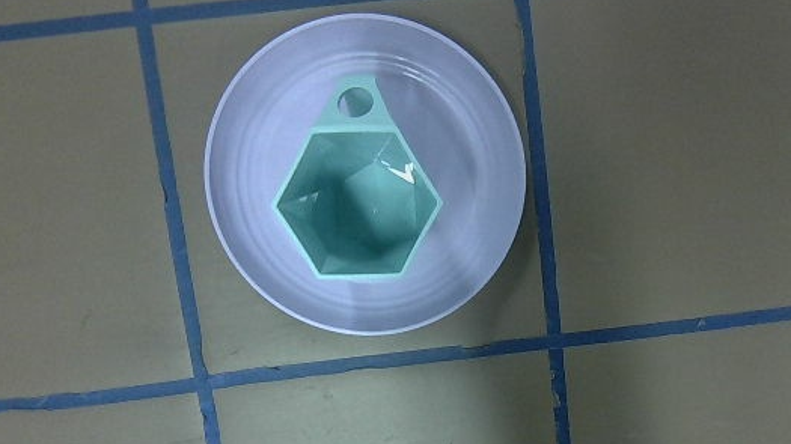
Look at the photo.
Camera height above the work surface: 474 mm
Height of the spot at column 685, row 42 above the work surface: 0 mm
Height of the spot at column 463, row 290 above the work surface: 23 mm
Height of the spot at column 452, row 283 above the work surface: 15 mm
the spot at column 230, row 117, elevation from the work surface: 20 mm
